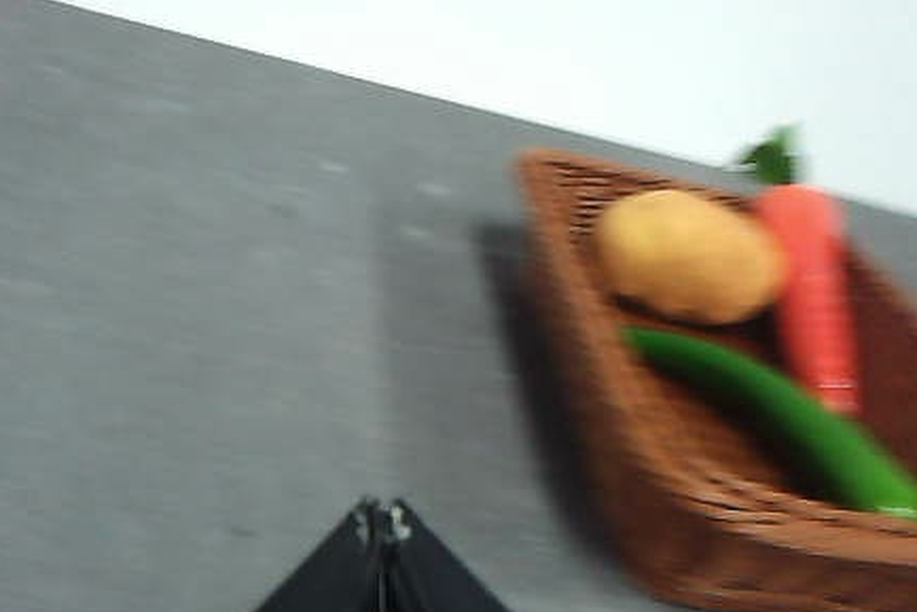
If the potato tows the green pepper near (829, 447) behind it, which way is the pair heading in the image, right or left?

left

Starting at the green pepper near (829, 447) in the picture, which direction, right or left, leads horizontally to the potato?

left

